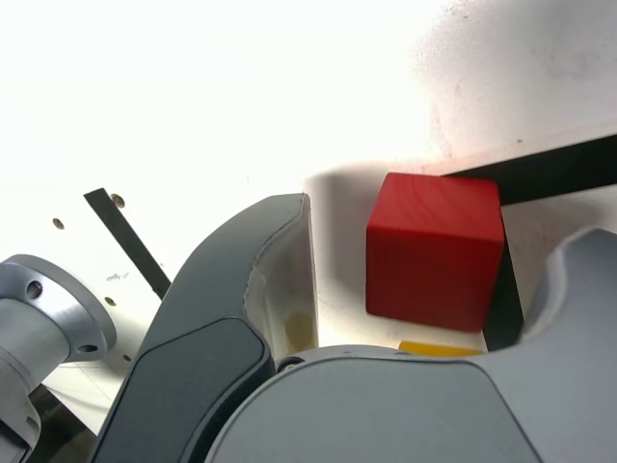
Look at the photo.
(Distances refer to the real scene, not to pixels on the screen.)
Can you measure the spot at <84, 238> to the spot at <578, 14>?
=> About 26.7 cm
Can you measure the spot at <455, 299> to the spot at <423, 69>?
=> About 7.6 cm
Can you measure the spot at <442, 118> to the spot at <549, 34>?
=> About 3.7 cm
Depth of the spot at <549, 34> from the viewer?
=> About 11.0 cm
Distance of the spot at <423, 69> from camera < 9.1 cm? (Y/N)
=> N
